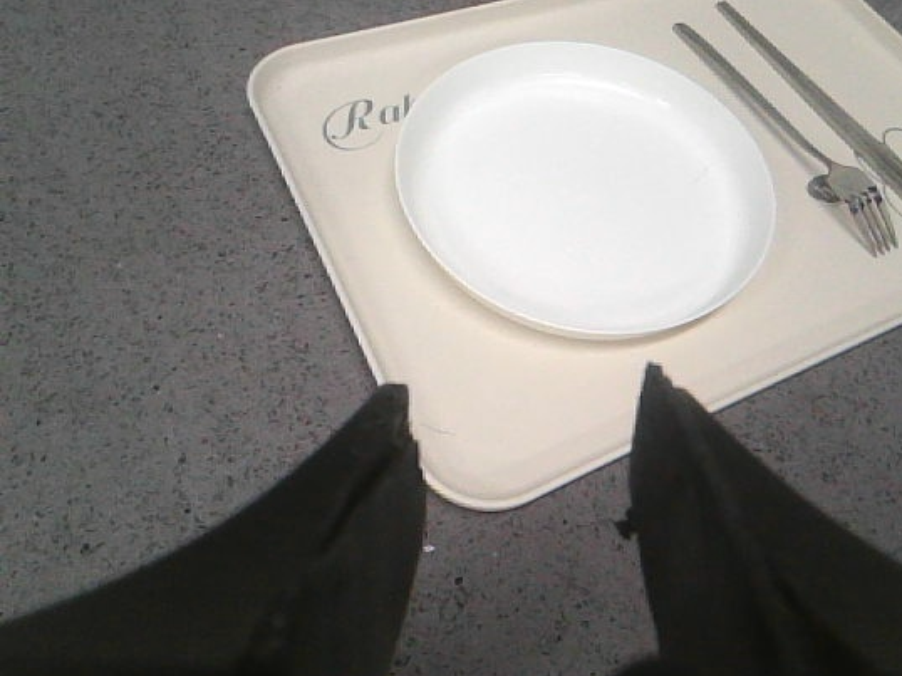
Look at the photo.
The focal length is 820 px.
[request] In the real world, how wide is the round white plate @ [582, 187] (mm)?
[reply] Something like 181 mm.
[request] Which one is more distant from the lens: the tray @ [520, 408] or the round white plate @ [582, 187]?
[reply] It would be the round white plate.
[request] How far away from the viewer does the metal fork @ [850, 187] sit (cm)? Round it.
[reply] Depth: 43 cm.
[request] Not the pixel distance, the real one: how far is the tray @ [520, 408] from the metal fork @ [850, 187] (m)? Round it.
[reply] 0.22 m
